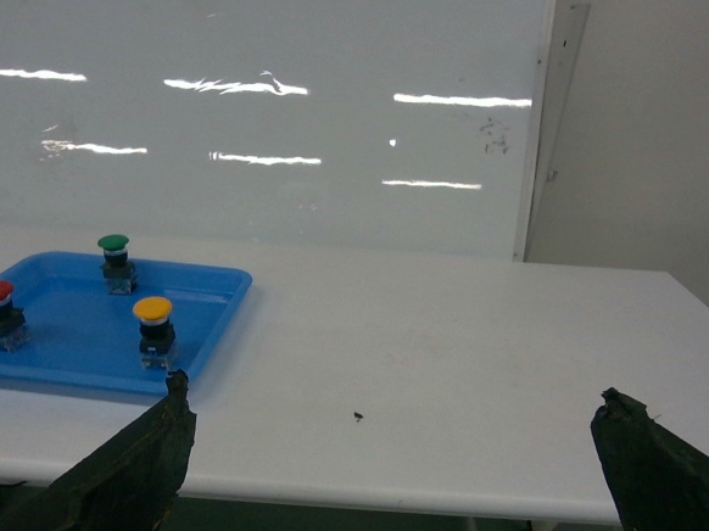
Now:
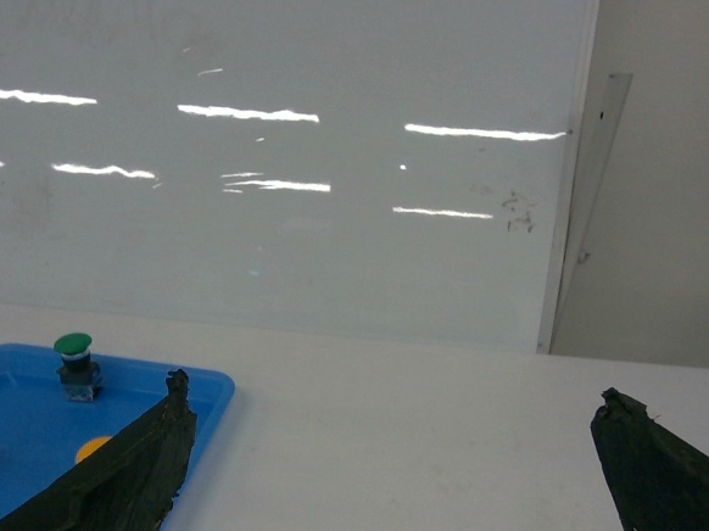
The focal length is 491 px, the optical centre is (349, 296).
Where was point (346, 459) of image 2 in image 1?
[349, 331]
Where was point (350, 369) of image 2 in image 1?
[349, 273]
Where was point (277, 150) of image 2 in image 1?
[279, 84]
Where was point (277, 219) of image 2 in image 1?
[280, 147]
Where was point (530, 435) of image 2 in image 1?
[504, 315]
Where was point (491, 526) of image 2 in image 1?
[469, 371]
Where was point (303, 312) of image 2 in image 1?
[306, 231]
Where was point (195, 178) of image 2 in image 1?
[206, 111]
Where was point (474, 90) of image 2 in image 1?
[453, 25]
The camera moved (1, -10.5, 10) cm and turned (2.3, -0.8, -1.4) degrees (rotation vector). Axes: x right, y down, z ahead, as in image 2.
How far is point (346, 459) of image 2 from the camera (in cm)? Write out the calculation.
Match in image 1: (349, 331)
Lens distortion: small
Corrected for the turn = (349, 331) rotated by (-2.3, 0.8, 1.4) degrees = (355, 351)
Disparity in y = 351 − 459 = -108 px
Pixels from centre = 351 − 296 = 55 px
Depth = (focal length × move down − pixels from centre × move ahead) ÷ disparity = (491 × (-10.5) − 55 × 10) ÷ (-108) = (-5155.5 − 550) ÷ (-108) = -5705.5 ÷ (-108) = 52.8 cm
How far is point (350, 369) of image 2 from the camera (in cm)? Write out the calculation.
Match in image 1: (349, 273)
Lens distortion: small
Corrected for the turn = (349, 273) rotated by (-2.3, 0.8, 1.4) degrees = (356, 293)
Disparity in y = 293 − 369 = -76 px
Pixels from centre = 293 − 296 = -3 px
Depth = (focal length × move down − pixels from centre × move ahead) ÷ disparity = (491 × (-10.5) − (-3) × 10) ÷ (-76) = (-5155.5 − (-30)) ÷ (-76) = -5125.5 ÷ (-76) = 67.4 cm
